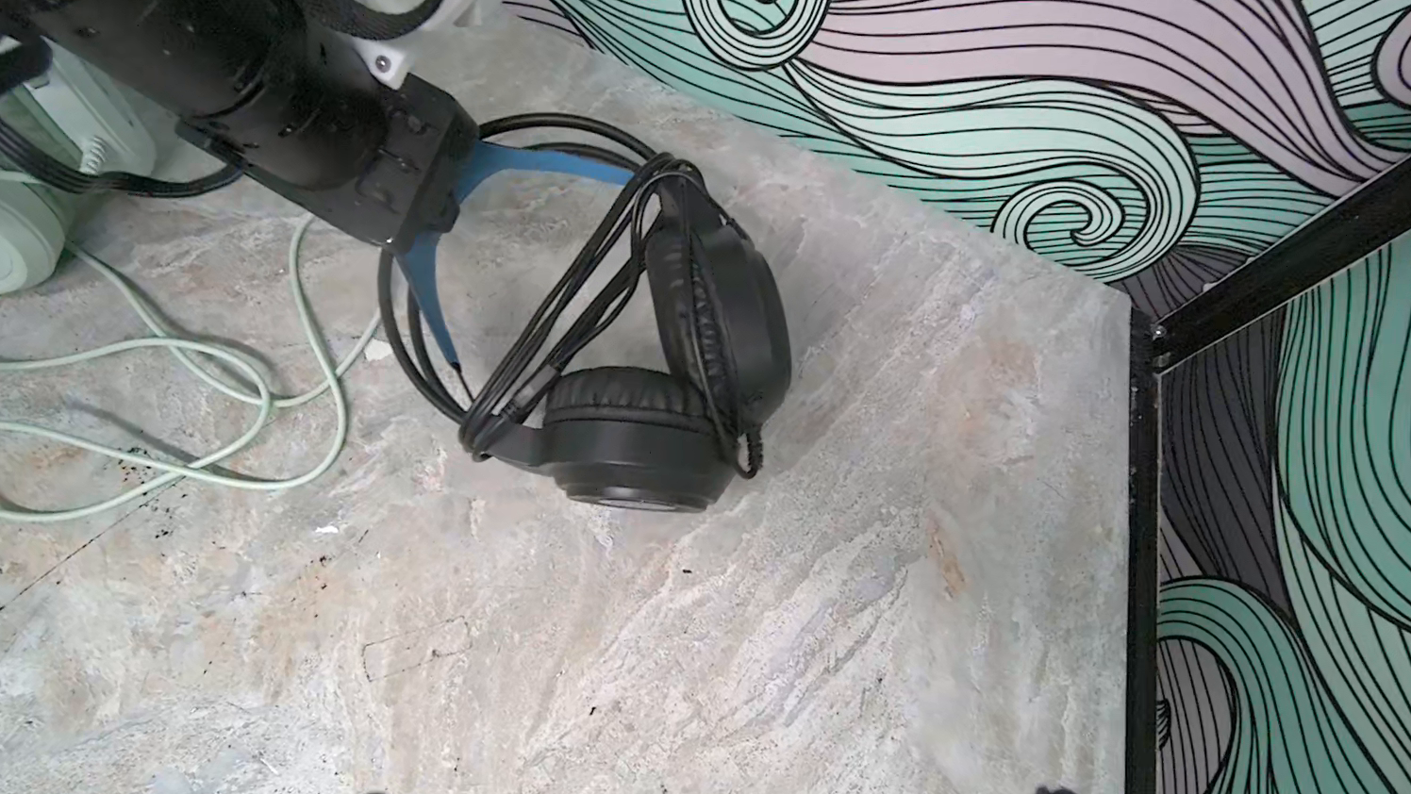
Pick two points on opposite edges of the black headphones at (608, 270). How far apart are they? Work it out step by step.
Physical size ≈ 16.3 cm
Opposite edges: (526, 468), (657, 152)
Size in pixels = √((657 - 526)² + (468 - 152)²) = 342 px
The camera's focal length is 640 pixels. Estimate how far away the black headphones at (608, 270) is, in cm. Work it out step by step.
Depth = focal length × physical size / size in pixels = 640 × 16.3 / 342 = 30.5 cm
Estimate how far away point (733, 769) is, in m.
0.38
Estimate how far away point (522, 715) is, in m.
0.36
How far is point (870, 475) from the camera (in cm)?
46.4
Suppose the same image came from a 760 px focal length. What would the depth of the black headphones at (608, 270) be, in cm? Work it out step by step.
Depth = focal length × physical size / size in pixels = 760 × 16.3 / 342 = 36.2 cm
